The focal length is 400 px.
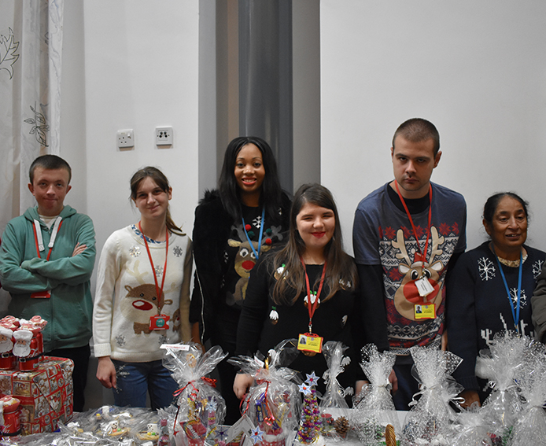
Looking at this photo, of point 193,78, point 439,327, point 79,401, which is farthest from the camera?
point 193,78

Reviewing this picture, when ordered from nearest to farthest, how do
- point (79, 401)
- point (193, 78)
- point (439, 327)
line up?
point (439, 327) → point (79, 401) → point (193, 78)

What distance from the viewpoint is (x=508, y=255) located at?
1.99 m

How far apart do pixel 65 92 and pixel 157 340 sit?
6.69 feet

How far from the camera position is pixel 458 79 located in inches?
93.6

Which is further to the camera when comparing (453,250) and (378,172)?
(378,172)

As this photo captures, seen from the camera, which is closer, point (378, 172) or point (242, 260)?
point (242, 260)

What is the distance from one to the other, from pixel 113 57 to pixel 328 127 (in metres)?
1.71

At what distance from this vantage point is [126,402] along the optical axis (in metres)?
2.01

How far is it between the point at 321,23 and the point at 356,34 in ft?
0.79

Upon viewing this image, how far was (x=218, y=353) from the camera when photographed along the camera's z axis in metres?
1.40

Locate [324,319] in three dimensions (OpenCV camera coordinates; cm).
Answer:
(21, 40, 166)

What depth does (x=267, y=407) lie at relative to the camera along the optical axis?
1238 mm

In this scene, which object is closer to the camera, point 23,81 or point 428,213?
point 428,213

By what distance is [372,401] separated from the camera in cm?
136

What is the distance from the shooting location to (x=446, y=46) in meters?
2.38

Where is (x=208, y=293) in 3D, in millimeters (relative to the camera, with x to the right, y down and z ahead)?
(-321, 351, 2012)

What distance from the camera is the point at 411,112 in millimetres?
2443

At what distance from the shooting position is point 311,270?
172cm

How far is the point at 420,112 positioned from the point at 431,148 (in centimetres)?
78

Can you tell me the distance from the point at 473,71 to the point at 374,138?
2.19 ft

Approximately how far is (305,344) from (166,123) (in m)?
1.99

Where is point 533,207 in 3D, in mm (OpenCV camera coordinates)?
(1515, -91, 2332)
